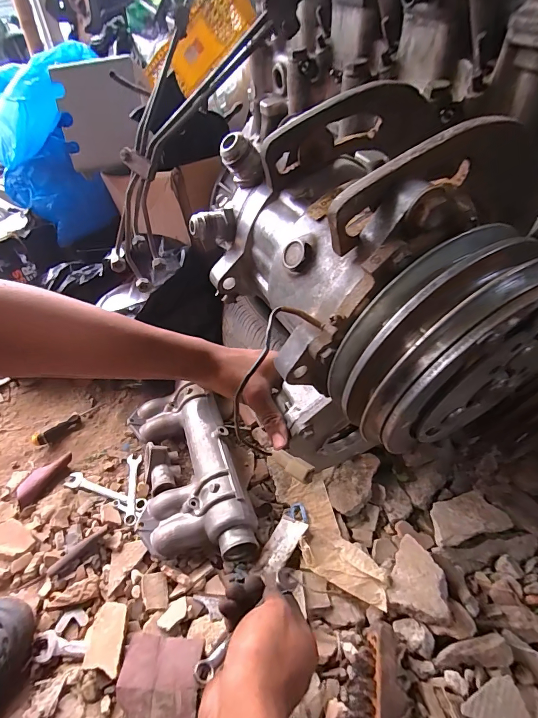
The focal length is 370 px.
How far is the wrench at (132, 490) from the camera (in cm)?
66.3
